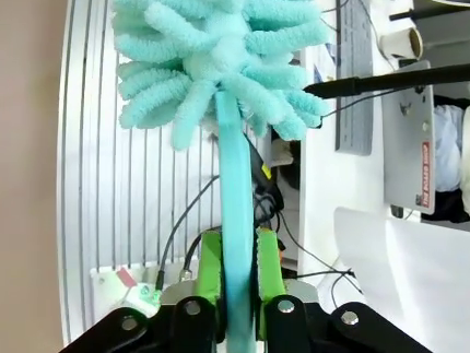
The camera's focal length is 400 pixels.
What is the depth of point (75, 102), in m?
0.628
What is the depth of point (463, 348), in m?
0.542
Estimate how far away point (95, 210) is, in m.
0.653
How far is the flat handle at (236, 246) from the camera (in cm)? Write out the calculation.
Actual span ≈ 1.1 cm
Edge pixels: (221, 247), (252, 246)
Span in pixels = √((252 − 221)² + (247 − 246)²) = 31 px
Depth = focal length × actual span ÷ span in pixels = 400 × 1.1 ÷ 31 = 14.2 cm
